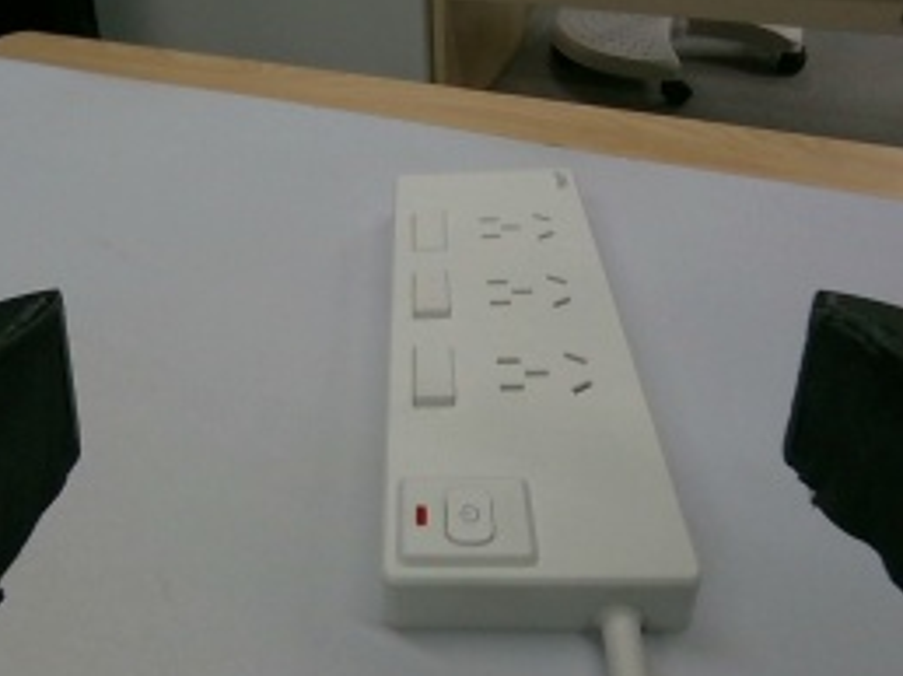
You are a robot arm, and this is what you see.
For the white power strip seen at (537,537), the width is 8.2 cm.
From where the picture was taken, the white power strip seen at (537,537) is about 21.2 cm away.
